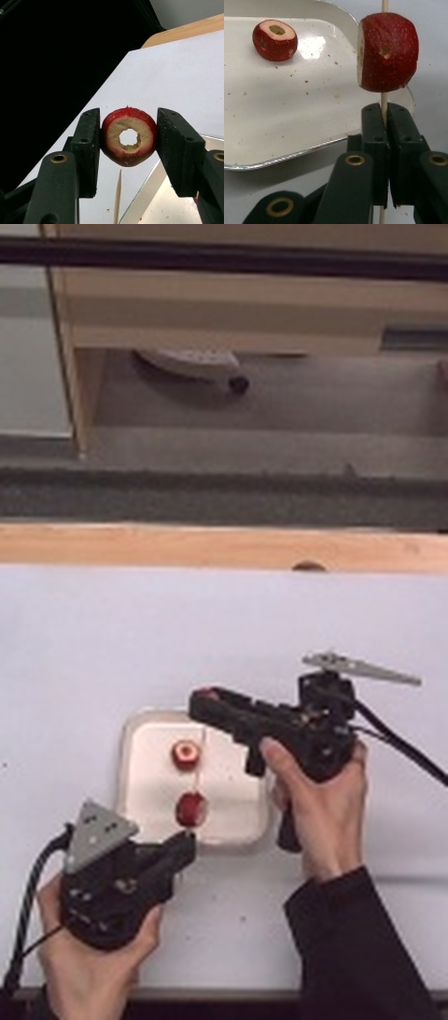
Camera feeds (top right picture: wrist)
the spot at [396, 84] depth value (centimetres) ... 8
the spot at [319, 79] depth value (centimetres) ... 18
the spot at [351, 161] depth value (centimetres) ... 7
